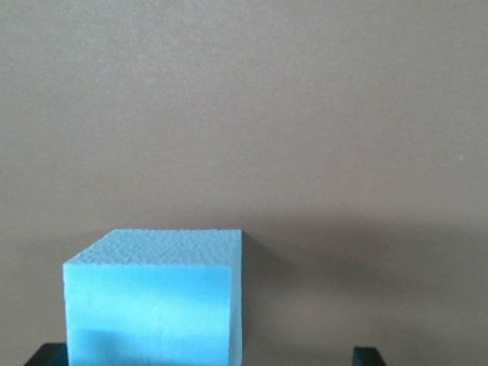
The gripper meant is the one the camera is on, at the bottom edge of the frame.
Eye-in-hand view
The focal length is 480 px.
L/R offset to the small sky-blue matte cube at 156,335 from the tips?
0.02 m left
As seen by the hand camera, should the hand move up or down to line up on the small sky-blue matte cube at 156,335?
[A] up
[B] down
A
